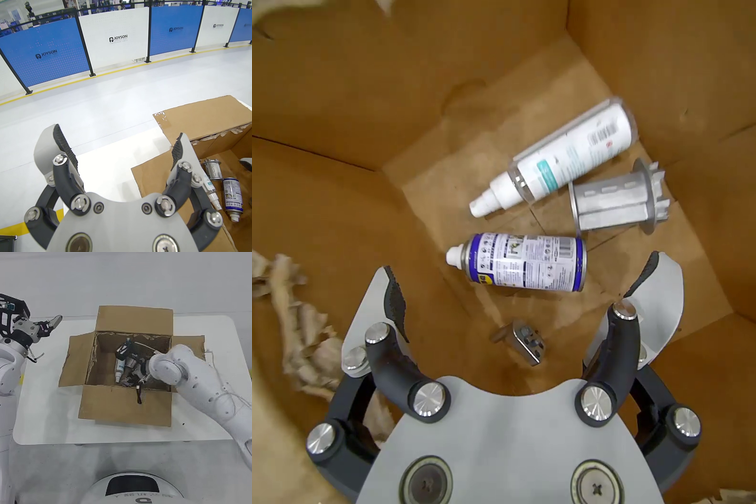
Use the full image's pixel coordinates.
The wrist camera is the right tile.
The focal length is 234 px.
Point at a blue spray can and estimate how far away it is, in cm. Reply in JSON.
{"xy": [528, 260], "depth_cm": 17.4}
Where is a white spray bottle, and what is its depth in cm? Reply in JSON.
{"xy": [570, 155], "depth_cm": 16.8}
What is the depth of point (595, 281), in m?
0.212
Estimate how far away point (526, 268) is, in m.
0.175
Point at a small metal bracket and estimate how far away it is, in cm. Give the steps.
Position in the image: (525, 341)
Edge pixels: (501, 327), (544, 354)
Apparent span = √((544 - 501)² + (354 - 327)²) = 51 px
Physical span ≈ 4.6 cm
Depth = focal length · physical span / apparent span = 234 · 4.6 / 51 = 21.1 cm
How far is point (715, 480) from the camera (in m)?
0.105
